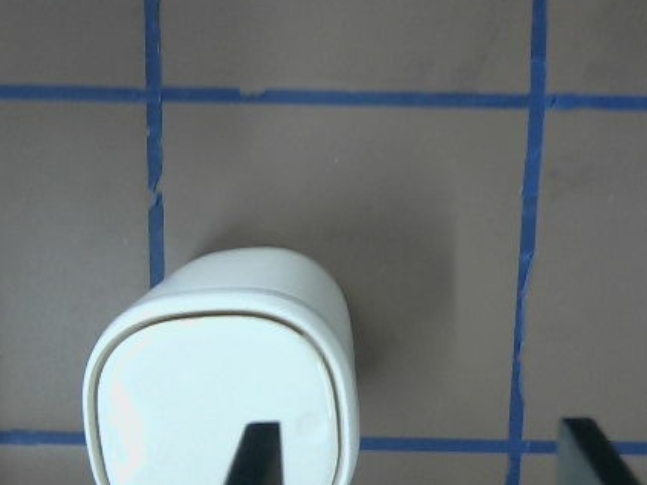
Q: Checking: how far is the surface at [597, 395] from my camera right now? Roughly is fine. Say it as you would aloud.
A: Forty-seven centimetres
Q: Work out which of the surface at [211, 296] and the surface at [358, 381] is closer to the camera.
A: The surface at [211, 296]
Q: The surface at [121, 345] is it farther from camera than the surface at [65, 58]? Answer yes or no.
A: No
Q: Any idea how far the surface at [121, 345] is from the surface at [597, 395]? Roughly is fine. Say it as you would aloud.
A: Thirty-one centimetres
